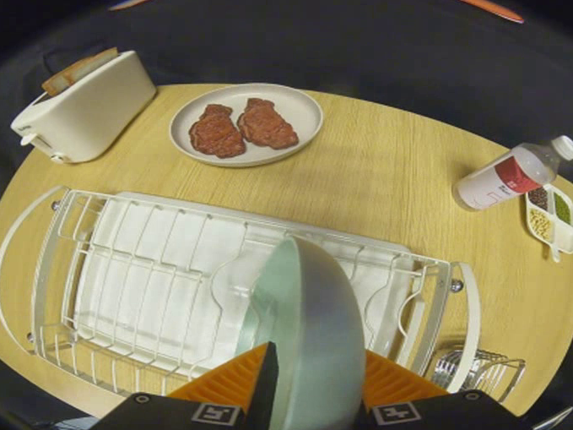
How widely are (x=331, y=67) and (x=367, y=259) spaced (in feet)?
1.034

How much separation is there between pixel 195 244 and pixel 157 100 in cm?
27.3

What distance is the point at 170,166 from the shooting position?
0.284m

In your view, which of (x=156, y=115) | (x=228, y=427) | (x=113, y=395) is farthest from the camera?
(x=156, y=115)

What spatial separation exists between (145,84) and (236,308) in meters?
0.402

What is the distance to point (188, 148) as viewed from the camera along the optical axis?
280mm

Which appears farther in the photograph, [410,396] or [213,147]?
[213,147]

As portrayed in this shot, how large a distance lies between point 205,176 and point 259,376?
0.243 m

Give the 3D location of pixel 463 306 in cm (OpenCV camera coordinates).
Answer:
(24.5, 11.2, 23.9)

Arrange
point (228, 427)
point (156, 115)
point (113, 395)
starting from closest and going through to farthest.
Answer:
1. point (228, 427)
2. point (113, 395)
3. point (156, 115)

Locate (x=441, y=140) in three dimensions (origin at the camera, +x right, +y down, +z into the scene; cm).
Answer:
(26.1, -13.8, 32.9)

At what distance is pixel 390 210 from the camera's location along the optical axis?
0.278 m

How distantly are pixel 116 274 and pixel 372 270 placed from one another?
31.4 cm

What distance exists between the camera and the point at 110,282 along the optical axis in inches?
9.08

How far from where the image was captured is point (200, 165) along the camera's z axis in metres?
0.285

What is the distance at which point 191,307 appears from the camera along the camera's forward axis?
0.750 ft

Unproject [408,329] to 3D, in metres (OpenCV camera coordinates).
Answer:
(0.143, 0.125, 0.222)

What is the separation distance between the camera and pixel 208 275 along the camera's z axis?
240mm

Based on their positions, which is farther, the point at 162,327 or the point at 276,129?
the point at 276,129

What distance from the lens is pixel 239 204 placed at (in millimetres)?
269

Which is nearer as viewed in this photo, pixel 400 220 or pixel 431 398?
pixel 431 398

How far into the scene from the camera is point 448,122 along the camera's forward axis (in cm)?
35.7

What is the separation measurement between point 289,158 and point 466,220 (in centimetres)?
27.2
